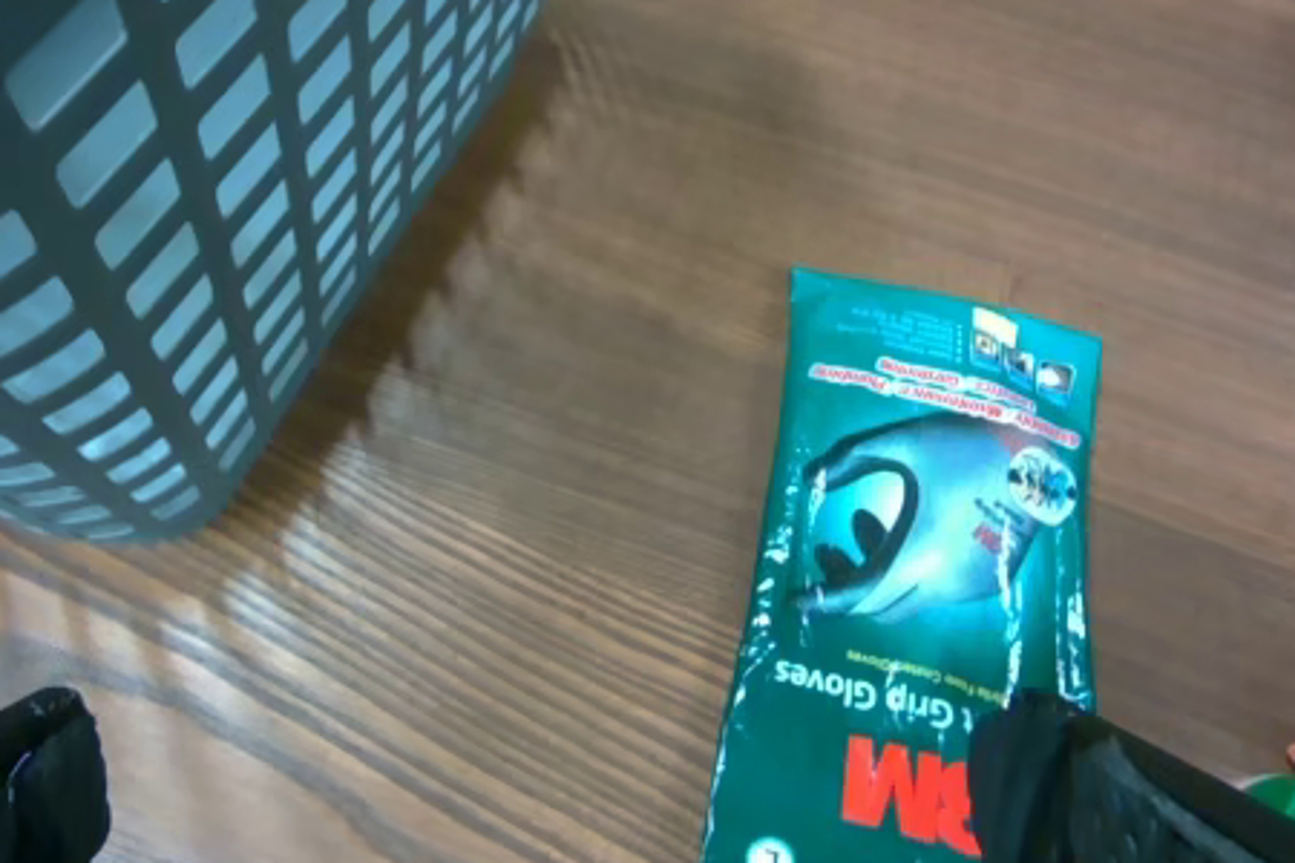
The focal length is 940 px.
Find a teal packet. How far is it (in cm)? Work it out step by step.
Position in the image: (916, 605)
Opposite edges: (753, 595), (1089, 649)
Apparent size = sqrt((1089 - 753)**2 + (649 - 595)**2) = 340 px
Physical size ~ 12.9 cm
Distance from the camera = focal length * physical size / apparent size = 940 * 12.9 / 340 = 35.7 cm
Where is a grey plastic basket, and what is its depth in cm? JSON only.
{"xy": [21, 214], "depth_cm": 16.7}
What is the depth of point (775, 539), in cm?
36.7
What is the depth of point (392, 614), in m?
0.36
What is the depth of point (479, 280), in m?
0.43
